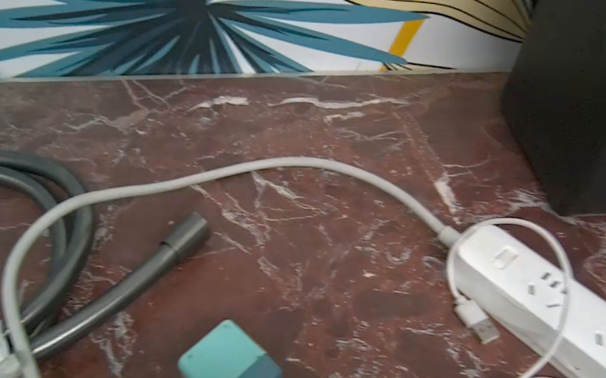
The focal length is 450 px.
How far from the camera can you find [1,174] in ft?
1.099

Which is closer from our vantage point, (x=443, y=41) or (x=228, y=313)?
(x=228, y=313)

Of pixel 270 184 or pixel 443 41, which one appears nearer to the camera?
pixel 270 184

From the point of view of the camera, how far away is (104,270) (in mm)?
300

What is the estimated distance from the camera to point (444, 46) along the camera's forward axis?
1.731 ft

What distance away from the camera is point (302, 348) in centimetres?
27.5

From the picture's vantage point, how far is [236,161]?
38.8 centimetres

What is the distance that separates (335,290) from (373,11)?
0.297 metres

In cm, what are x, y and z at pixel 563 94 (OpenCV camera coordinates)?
(18.1, -5.9, 36.2)

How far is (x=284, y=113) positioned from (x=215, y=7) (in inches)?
5.02

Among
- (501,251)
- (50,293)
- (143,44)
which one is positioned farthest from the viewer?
(143,44)

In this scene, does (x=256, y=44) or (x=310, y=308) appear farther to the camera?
(x=256, y=44)

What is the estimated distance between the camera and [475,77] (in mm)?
498

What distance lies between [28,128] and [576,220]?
461mm

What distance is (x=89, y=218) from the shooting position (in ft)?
0.980

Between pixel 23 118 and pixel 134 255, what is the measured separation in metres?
0.201

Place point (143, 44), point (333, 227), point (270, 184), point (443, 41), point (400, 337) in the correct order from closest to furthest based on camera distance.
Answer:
1. point (400, 337)
2. point (333, 227)
3. point (270, 184)
4. point (143, 44)
5. point (443, 41)

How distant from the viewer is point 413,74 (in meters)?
0.494

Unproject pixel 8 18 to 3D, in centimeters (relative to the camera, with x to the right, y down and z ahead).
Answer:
(-29.6, -15.8, 44.6)

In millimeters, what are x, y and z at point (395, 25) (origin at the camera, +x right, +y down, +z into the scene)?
(89, -150, 506)

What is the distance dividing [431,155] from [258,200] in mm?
155

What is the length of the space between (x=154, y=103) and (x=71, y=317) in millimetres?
241

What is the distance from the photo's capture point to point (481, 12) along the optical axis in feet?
1.671
